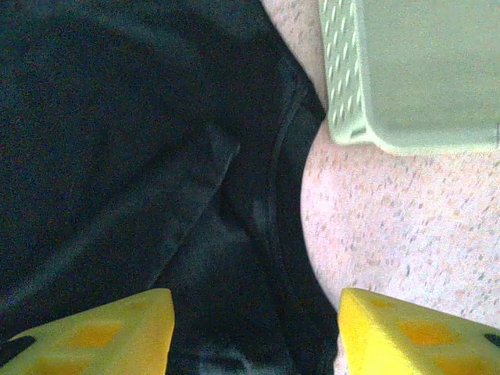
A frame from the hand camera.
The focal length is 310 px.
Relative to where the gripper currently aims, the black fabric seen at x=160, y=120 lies 7 cm left and 2 cm up.
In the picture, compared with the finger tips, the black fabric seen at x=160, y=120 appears higher.
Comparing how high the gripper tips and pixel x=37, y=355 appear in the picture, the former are higher.
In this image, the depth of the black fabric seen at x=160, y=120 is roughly 22 cm.
